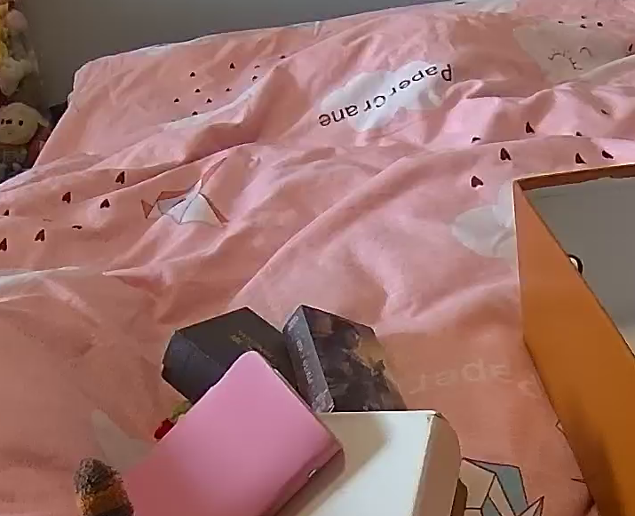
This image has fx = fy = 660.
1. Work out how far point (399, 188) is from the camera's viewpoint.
Its depth is about 54.1 centimeters.
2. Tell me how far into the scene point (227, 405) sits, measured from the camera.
About 28.9 centimeters.
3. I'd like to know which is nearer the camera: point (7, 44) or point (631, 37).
Point (631, 37), by the look of it.
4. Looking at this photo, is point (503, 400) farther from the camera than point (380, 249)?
no
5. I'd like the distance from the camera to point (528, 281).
Maybe 37.1 centimeters.
